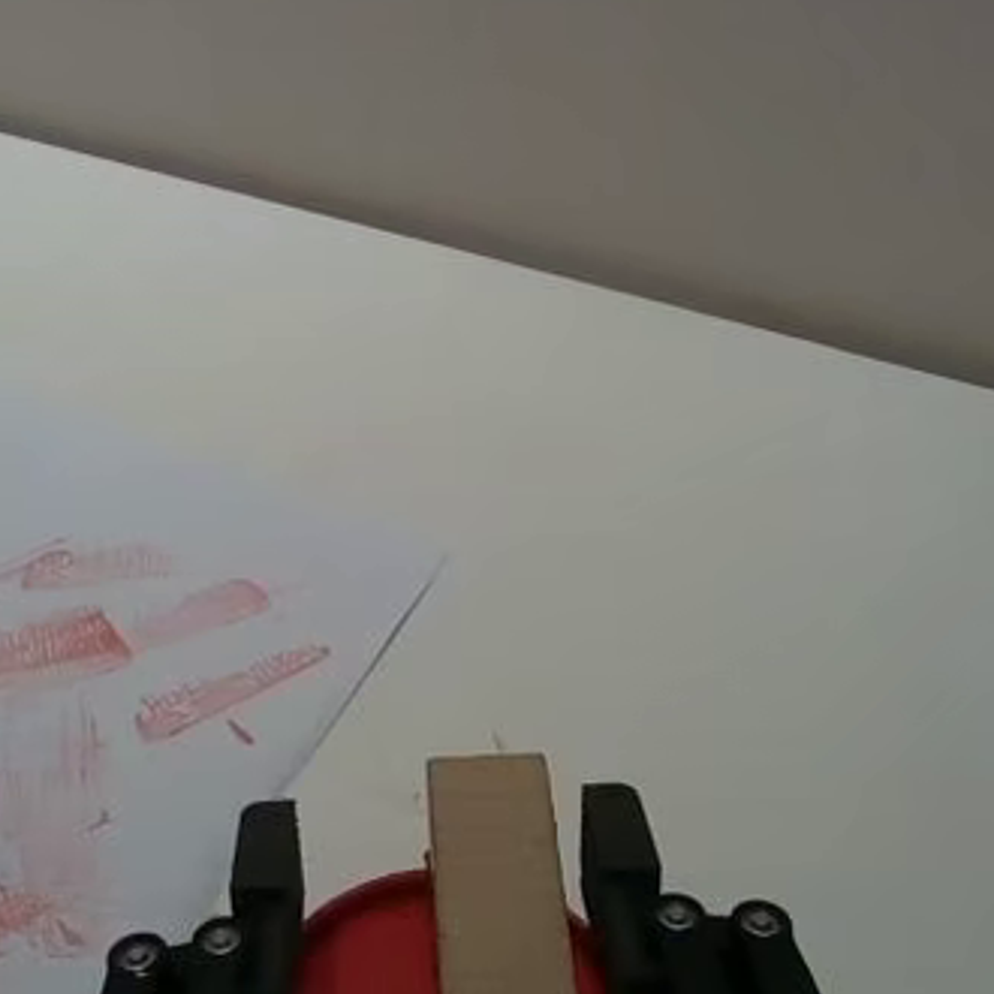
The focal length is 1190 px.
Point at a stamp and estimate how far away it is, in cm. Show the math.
Location: (501, 911)
Opposite edges: (436, 922), (568, 912)
Span in pixels = sqrt((568 - 436)^2 + (922 - 912)^2) = 132 px
True span: about 1.7 cm
Distance = focal length * true span / span in pixels = 1190 * 1.7 / 132 = 15.3 cm
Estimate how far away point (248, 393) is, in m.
0.305
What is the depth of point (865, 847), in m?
0.222
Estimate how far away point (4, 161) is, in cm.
38.8
